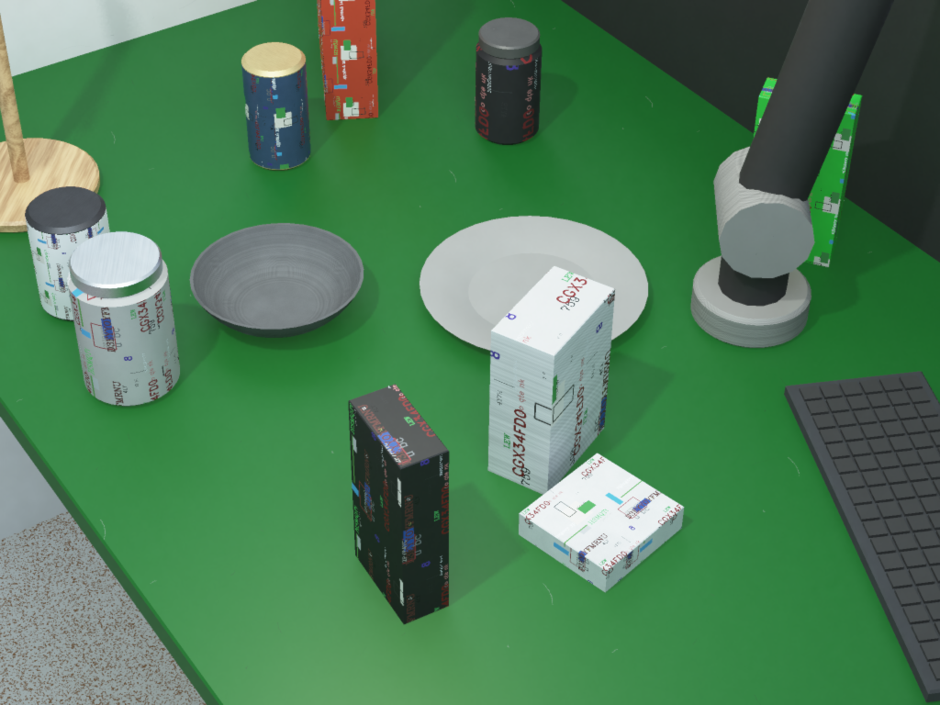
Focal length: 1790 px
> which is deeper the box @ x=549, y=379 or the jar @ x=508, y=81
The jar, by depth.
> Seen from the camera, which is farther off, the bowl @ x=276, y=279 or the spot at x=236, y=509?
the bowl @ x=276, y=279
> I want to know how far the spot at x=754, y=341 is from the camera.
The spot at x=754, y=341 sits about 1.67 m away.
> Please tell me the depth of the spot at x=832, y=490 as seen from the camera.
1.52 m, roughly.
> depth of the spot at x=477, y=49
Estimated at 1.89 m.
